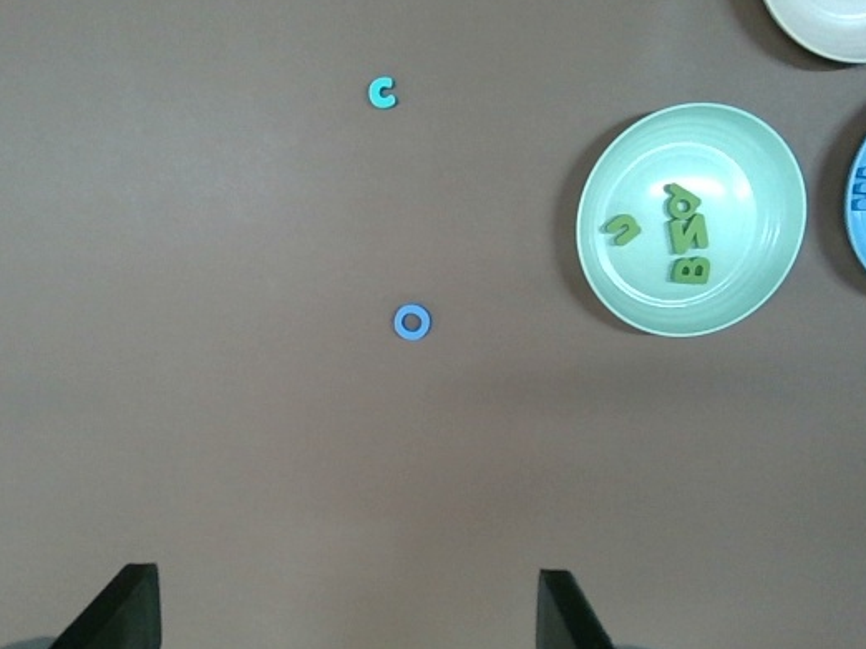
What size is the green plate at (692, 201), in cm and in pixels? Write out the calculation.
True span ≈ 20.0 cm
Edges: (691, 103), (691, 336)
Apparent span = 336 - 103 = 233 px
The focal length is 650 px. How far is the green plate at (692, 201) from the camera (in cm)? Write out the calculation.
Distance = focal length × true span / apparent span = 650 × 20.0 / 233 = 55.8 cm
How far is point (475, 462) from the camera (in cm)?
62.8
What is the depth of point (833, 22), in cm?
53.3
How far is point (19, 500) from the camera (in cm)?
64.3
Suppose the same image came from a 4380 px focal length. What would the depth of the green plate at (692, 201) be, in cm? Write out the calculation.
Distance = focal length × true span / apparent span = 4380 × 20.0 / 233 = 376.0 cm
